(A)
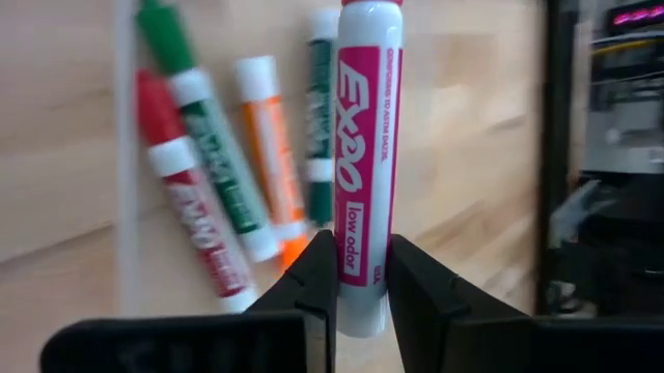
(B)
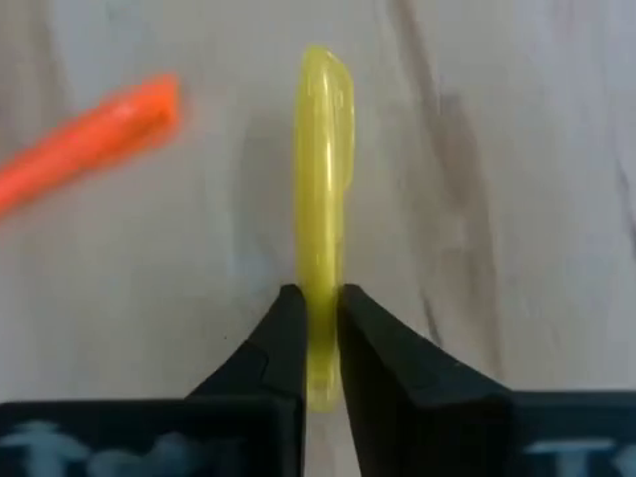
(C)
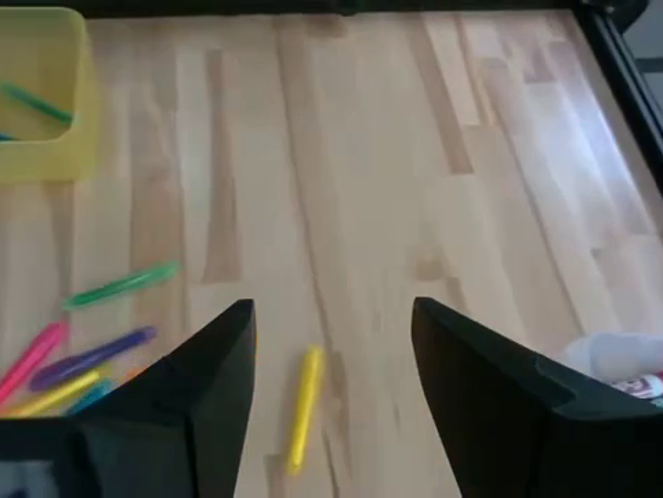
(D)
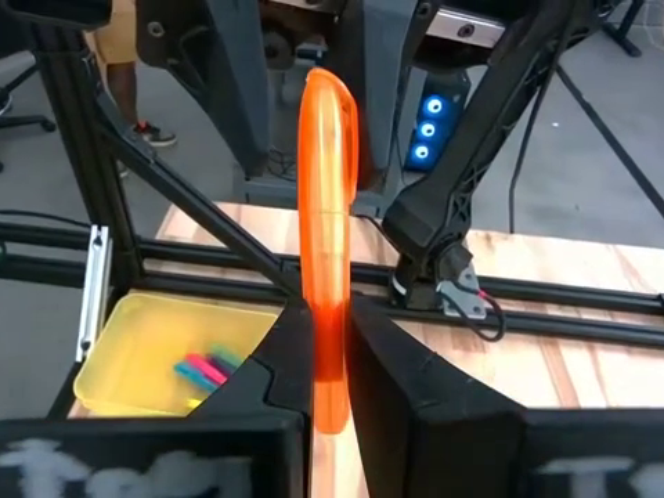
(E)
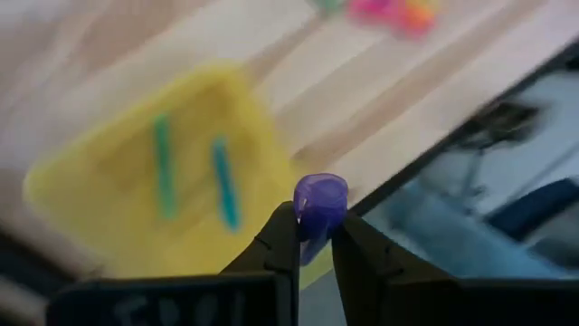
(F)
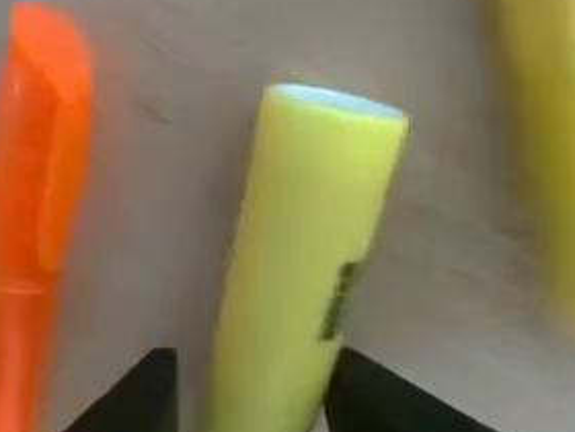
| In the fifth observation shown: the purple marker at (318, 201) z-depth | 4 in |
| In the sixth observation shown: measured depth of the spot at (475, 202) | 4 in |
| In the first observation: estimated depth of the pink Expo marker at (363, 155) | 3 in |
